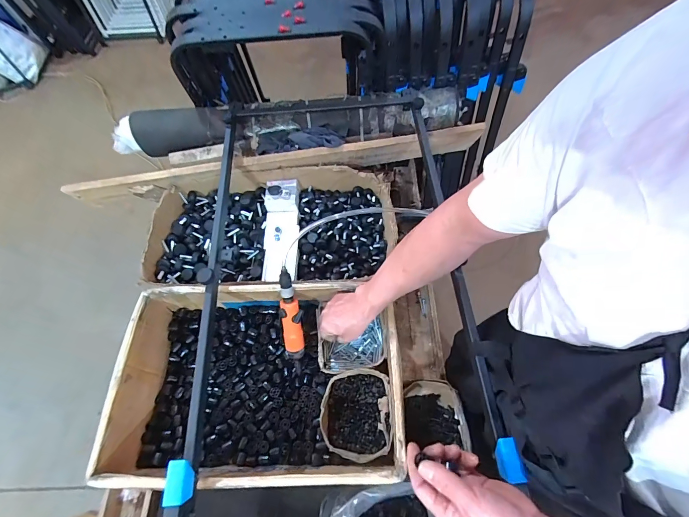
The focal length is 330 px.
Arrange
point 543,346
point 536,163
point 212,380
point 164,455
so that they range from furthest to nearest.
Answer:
point 212,380 → point 164,455 → point 543,346 → point 536,163

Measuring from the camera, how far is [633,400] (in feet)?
0.85

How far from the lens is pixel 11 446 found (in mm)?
1309

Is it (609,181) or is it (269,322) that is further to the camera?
(269,322)

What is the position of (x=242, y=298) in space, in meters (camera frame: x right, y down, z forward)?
(-0.228, 0.090, 0.731)

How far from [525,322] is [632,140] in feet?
0.85

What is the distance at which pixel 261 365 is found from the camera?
0.74 m

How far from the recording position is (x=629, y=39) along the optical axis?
21.6 centimetres

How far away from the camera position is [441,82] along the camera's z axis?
2.987 feet

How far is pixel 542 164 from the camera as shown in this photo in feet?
0.92

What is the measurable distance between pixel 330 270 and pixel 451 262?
36.8 cm

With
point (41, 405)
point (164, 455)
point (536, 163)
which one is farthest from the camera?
point (41, 405)

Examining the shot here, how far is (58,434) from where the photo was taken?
1.37 metres

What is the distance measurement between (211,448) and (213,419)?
0.05m

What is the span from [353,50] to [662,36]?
83.6cm

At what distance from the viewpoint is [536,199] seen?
30.2 cm

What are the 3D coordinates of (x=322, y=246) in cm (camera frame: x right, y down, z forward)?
(-5.8, -3.2, 84.6)

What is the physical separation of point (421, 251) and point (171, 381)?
0.62 m

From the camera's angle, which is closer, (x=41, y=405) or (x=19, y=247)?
(x=41, y=405)

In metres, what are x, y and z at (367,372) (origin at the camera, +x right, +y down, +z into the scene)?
(0.049, 0.238, 0.685)

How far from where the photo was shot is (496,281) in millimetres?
960

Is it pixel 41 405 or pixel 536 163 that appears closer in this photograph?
pixel 536 163

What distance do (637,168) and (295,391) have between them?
68.5cm
